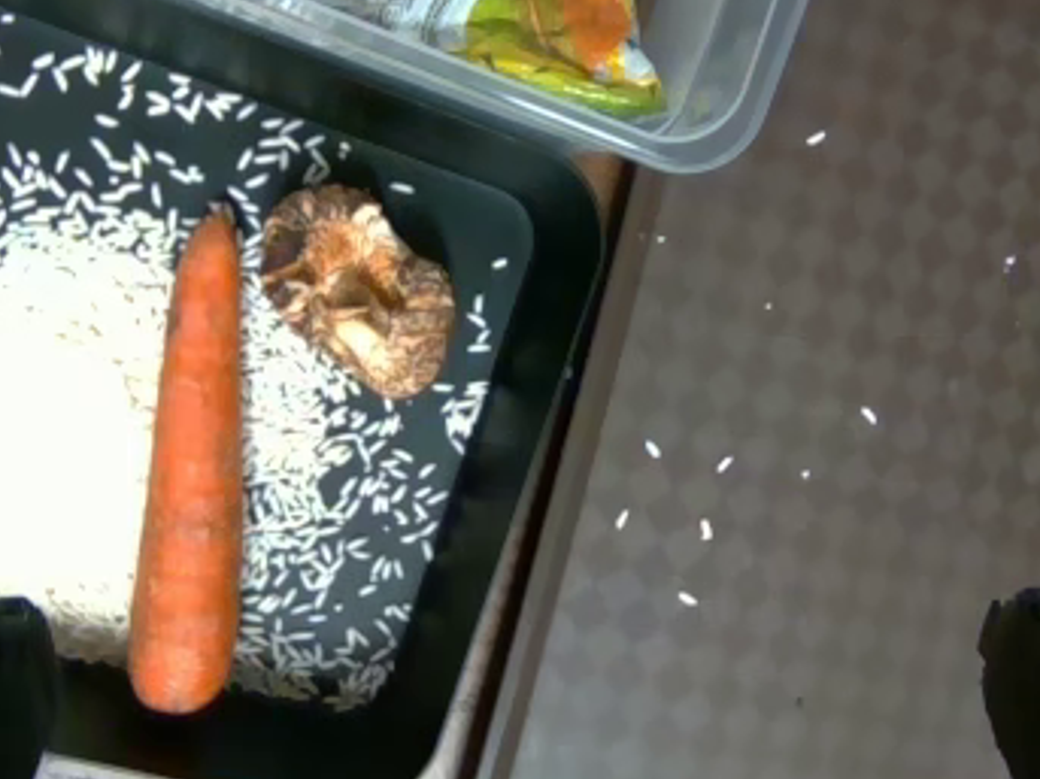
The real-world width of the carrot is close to 0.023 m.
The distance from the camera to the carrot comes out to 0.262 m.
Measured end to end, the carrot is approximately 0.133 m.
